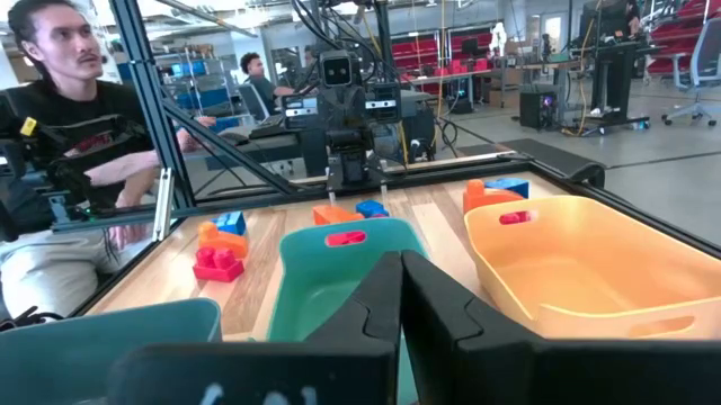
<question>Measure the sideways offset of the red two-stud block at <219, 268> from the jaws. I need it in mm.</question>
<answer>left by 210 millimetres</answer>
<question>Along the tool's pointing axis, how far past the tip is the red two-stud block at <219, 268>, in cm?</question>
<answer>33.2 centimetres</answer>
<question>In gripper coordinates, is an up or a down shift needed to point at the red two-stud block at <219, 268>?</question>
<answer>down</answer>
